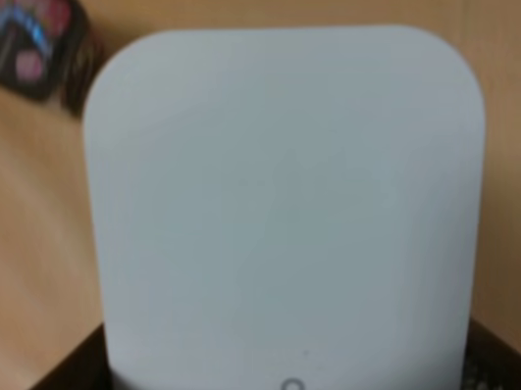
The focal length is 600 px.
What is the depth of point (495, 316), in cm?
34.4
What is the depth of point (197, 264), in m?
0.096
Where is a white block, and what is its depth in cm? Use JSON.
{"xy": [285, 238], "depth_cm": 9.5}
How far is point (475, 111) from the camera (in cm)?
9.0
